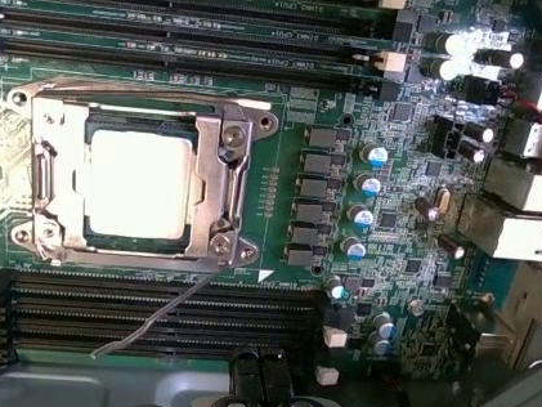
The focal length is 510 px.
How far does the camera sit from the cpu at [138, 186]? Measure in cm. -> 19.6 cm
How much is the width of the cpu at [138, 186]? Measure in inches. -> 1.7 in
